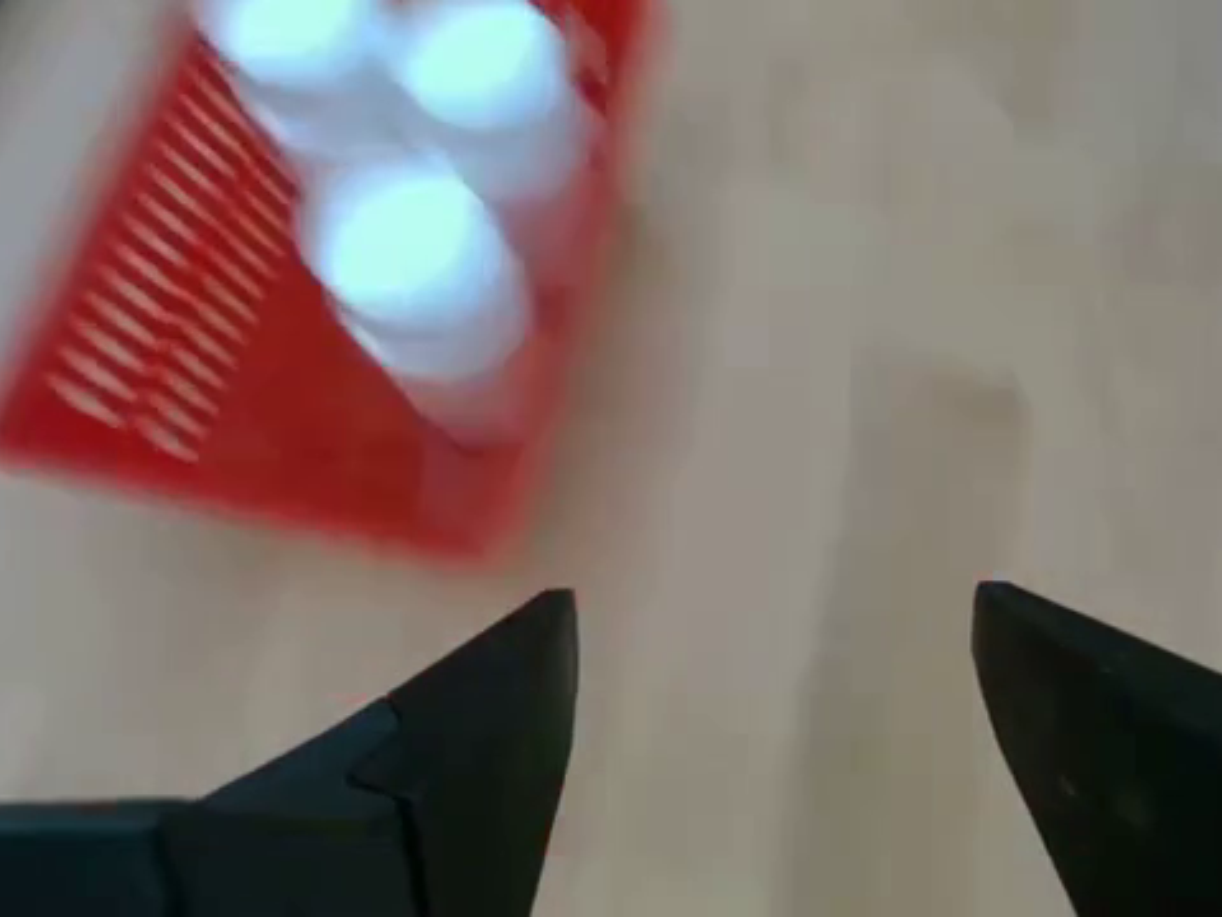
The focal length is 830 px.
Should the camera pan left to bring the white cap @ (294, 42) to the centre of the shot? yes
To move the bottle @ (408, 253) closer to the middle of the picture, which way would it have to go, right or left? right
